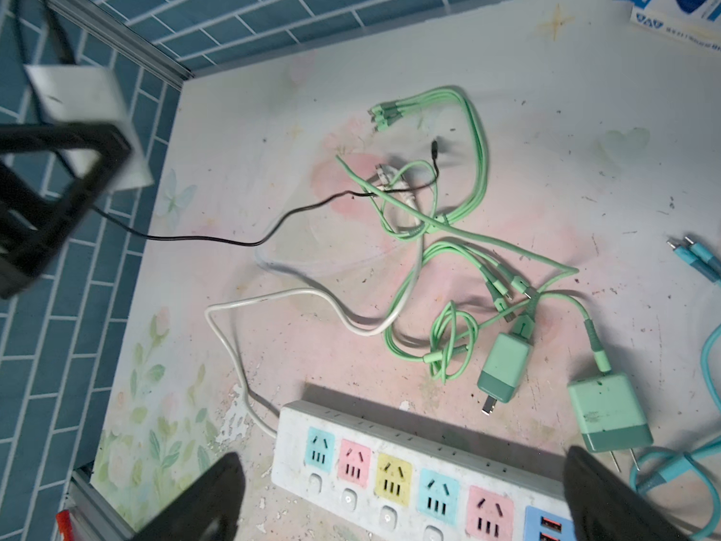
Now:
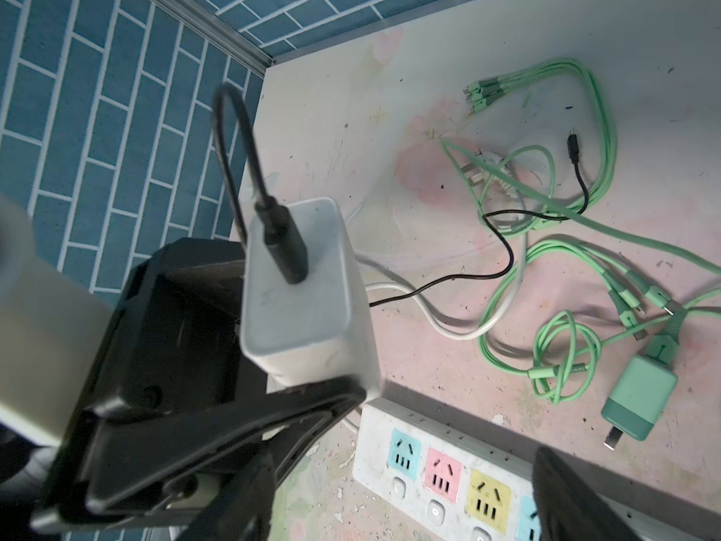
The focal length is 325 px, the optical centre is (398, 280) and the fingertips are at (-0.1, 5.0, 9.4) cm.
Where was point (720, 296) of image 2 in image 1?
[562, 280]
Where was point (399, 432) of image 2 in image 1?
[314, 429]
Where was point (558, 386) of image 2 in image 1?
[444, 366]
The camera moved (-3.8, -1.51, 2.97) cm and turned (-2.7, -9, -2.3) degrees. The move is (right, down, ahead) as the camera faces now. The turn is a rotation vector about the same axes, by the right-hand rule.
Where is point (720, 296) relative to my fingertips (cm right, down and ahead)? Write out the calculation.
Same point in image 1: (562, 280)
Lens distortion: small
With the camera's turn undone = (562, 280) rotated by (2.7, 9, 2.3) degrees = (632, 272)
Disparity in x = 632 - 720 = -88 px
Pixels from centre = 632 - 398 = 234 px
Depth = (focal length * move right - pixels from centre * move ahead) / disparity = (325 * (-3.8) - 234 * 2.97) / (-88) = (-1235 - 694.98) / (-88) = -1929.98 / (-88) = 21.9 cm
Right of the camera ~ 21.7 cm
Down from the camera ~ 0.9 cm
Offset = (right, down, depth) - fingertips = (21.7, 0.9, 21.9) - (-0.1, 5.0, 9.4) = (21.8, -4.1, 12.5) cm
Would the fingertips close on that exact spot? no
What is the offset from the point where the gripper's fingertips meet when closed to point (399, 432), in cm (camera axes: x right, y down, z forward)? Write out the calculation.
Same point in image 1: (314, 429)
Lens distortion: small
With the camera's turn undone = (314, 429) rotated by (2.7, 9, 2.3) degrees = (363, 405)
Disparity in x = 363 - 399 = -36 px
Pixels from centre = 363 - 398 = -35 px
Depth = (focal length * move right - pixels from centre * move ahead) / disparity = (325 * (-3.8) - (-35) * 2.97) / (-36) = (-1235 - (-103.95)) / (-36) = -1131.05 / (-36) = 31.4 cm
Right of the camera ~ 0.0 cm
Down from the camera ~ 13.8 cm
Offset = (right, down, depth) - fingertips = (0.0, 13.8, 31.4) - (-0.1, 5.0, 9.4) = (0.1, 8.8, 22.0) cm
Would the fingertips close on that exact spot? no
